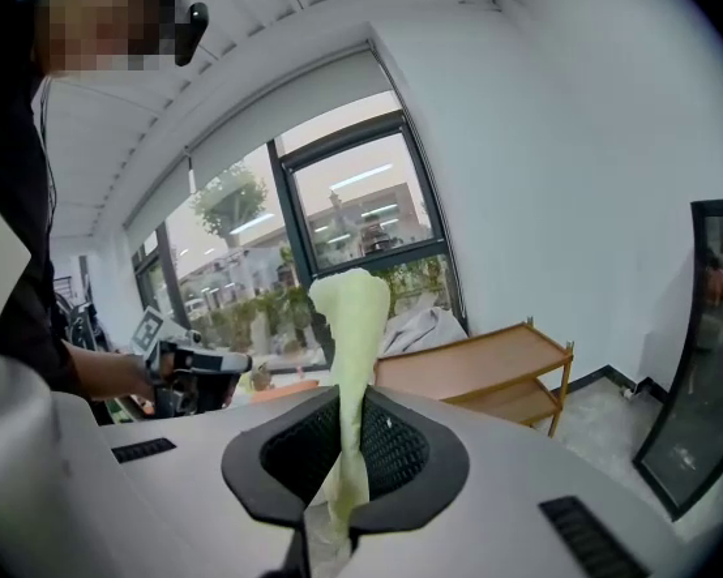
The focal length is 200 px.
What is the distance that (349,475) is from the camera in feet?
0.284

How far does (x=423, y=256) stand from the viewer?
1.140 meters

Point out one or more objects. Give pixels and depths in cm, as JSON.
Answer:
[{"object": "cloth", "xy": [349, 329], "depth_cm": 9.5}]

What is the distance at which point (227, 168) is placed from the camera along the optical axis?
1211mm

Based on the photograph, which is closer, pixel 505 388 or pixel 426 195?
pixel 505 388

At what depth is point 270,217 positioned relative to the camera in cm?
131.7

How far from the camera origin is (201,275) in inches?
63.26

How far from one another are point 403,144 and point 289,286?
1261 mm

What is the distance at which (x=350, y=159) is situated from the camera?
113.2 cm

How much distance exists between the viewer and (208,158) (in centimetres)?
121.0

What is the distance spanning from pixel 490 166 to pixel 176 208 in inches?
96.88

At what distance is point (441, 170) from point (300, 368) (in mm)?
1560

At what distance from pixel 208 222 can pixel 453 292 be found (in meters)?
2.068

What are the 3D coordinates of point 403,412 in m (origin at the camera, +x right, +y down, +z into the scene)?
(0.018, 0.052, 0.074)

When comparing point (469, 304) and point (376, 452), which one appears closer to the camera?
point (376, 452)

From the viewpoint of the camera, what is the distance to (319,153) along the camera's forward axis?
1128 mm

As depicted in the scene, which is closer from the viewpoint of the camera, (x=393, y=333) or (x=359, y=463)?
(x=359, y=463)

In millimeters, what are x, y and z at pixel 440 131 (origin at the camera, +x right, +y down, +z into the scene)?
(380, -743, 756)
